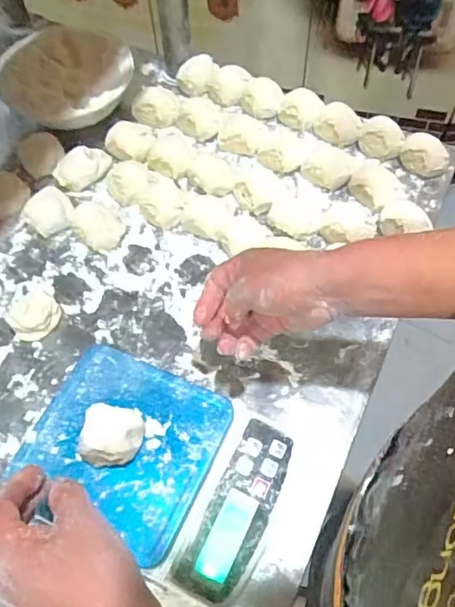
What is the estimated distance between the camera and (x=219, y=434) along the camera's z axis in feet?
1.46

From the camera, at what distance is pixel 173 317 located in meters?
0.55

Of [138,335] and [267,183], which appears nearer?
[138,335]

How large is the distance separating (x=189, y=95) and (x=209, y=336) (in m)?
0.36

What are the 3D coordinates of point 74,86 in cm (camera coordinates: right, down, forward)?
(-17.5, -24.9, 63.6)

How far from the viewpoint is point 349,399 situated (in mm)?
509

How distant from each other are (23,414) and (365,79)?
3.669 ft

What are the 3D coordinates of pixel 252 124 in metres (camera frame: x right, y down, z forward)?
(0.030, -0.211, 0.640)

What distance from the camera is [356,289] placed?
37.8cm

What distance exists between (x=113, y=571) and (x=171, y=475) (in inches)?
5.63

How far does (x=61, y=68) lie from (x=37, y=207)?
0.590 ft

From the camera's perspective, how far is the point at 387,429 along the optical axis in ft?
3.71

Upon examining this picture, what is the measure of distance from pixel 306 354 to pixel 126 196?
0.26 metres

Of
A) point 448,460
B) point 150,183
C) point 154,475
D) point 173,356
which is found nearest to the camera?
point 448,460

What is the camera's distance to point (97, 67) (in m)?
0.64

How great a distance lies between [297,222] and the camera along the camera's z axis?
59.2cm

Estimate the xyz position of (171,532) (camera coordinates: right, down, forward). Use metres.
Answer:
(-0.043, 0.175, 0.403)

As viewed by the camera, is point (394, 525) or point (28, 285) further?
point (28, 285)

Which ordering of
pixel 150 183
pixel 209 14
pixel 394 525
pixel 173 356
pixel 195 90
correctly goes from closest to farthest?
pixel 394 525
pixel 173 356
pixel 150 183
pixel 195 90
pixel 209 14

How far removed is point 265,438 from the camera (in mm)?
455

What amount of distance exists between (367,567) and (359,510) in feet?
0.19

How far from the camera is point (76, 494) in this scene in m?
0.32

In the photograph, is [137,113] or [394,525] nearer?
[394,525]
